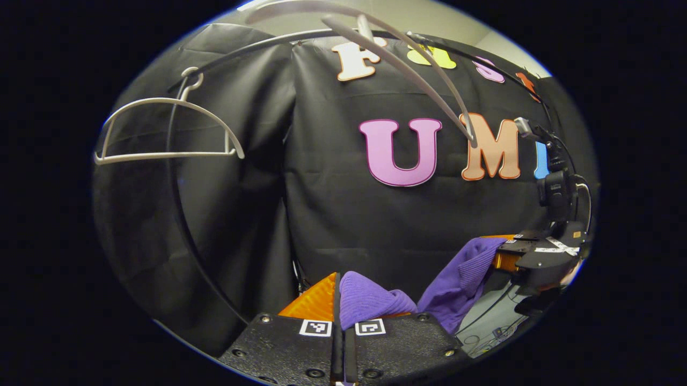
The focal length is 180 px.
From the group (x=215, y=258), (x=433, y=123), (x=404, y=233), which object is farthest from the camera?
(x=404, y=233)

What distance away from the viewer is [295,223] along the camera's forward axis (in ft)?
2.18

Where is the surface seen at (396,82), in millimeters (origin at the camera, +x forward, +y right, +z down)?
(508, 209, -508)

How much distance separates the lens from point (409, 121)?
0.51 meters

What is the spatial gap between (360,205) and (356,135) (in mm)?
281

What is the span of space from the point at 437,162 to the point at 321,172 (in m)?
0.40

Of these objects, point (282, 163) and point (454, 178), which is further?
point (282, 163)

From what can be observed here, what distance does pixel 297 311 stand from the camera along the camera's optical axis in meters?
0.08

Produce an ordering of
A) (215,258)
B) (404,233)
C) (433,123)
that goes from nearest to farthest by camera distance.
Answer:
(215,258) → (433,123) → (404,233)

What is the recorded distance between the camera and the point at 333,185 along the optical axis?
607 millimetres

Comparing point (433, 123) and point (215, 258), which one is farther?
point (433, 123)

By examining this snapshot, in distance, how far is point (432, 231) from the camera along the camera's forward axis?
1.783 feet

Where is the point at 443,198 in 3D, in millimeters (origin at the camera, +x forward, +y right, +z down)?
(514, 343, 9)

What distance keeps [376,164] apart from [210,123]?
55.0cm

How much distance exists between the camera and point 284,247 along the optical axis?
62.7 cm

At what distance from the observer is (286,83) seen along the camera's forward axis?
0.61m

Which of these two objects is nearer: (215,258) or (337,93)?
(215,258)

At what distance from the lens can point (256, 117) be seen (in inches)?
19.08

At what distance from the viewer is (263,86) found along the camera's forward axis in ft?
1.65

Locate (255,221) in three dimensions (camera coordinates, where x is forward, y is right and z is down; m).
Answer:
(0.501, -0.285, 0.091)

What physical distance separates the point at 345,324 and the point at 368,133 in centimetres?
59.0

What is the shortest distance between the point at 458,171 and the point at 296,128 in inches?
24.74

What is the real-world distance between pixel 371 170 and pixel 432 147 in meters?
0.23
